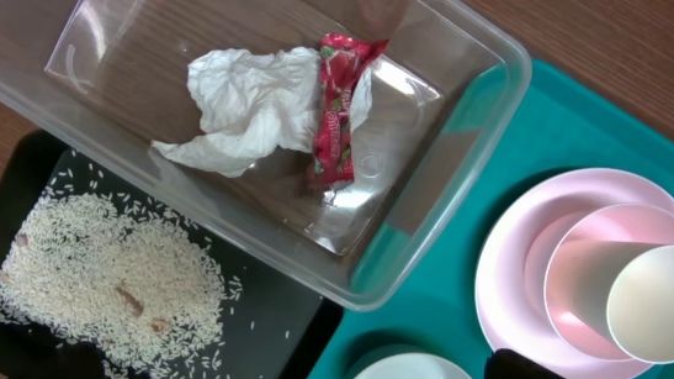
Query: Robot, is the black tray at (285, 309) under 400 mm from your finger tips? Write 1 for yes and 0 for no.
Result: 1
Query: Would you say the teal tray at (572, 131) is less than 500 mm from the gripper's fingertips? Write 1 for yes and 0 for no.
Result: 1
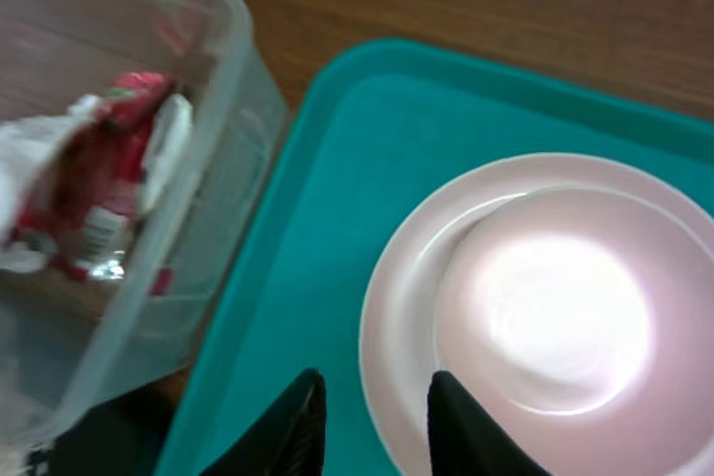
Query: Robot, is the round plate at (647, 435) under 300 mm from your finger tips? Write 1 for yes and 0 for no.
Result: 1
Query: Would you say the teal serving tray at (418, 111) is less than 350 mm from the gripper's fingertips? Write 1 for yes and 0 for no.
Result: 1
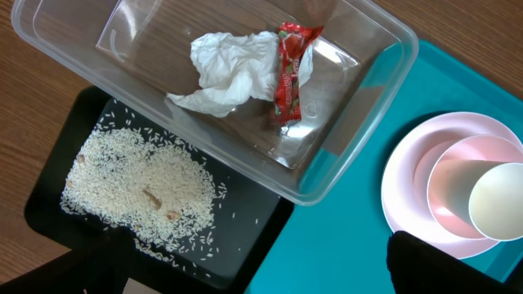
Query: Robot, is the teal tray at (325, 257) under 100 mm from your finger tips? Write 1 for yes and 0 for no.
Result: 0
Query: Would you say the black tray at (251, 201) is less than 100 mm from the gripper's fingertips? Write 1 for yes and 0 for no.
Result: 0
